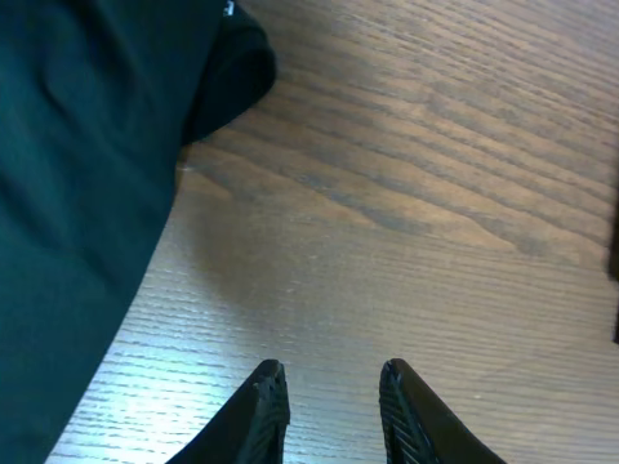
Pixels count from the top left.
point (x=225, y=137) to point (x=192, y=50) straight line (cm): 4.1
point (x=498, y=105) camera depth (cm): 23.5
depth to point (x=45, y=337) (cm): 18.0
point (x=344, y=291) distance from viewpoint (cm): 21.4
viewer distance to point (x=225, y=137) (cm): 20.4
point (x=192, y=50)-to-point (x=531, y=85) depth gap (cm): 6.3
